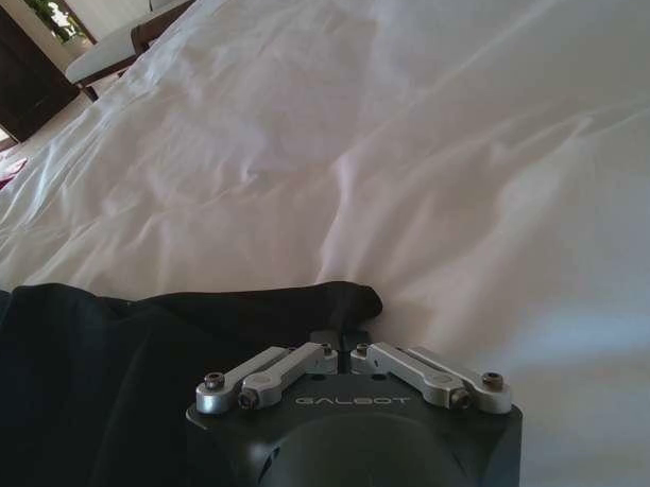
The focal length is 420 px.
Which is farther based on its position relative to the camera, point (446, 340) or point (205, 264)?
point (205, 264)

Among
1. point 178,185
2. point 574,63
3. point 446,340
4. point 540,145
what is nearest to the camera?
point 446,340

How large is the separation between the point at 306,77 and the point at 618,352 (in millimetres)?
376

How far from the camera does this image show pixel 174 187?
15.75 inches

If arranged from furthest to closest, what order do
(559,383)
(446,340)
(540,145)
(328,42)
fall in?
(328,42), (540,145), (446,340), (559,383)

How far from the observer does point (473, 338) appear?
17.0 centimetres

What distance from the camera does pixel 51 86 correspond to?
4.37 meters

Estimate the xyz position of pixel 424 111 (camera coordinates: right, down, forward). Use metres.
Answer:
(0.073, -0.097, 0.308)

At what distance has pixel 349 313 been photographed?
20.0 centimetres

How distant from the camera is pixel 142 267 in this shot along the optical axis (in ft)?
1.04

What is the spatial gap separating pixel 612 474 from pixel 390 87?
31.1 centimetres

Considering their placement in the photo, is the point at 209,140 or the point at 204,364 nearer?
the point at 204,364

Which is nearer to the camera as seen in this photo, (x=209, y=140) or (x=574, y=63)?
(x=574, y=63)

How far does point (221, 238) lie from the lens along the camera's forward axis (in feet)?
1.02

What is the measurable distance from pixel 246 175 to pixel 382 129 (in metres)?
0.12

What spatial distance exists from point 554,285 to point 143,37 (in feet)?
6.07

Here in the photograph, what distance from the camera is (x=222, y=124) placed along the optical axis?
0.44 metres

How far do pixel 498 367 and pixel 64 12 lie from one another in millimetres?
5078

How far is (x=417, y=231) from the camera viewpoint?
22.3 cm

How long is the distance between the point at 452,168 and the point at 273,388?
177mm

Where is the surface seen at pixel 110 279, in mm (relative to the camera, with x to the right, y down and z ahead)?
(-166, 28, 319)

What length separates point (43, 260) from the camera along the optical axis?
0.40 meters

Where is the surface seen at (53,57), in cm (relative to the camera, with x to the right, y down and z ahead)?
(-293.8, -201.6, 440.7)
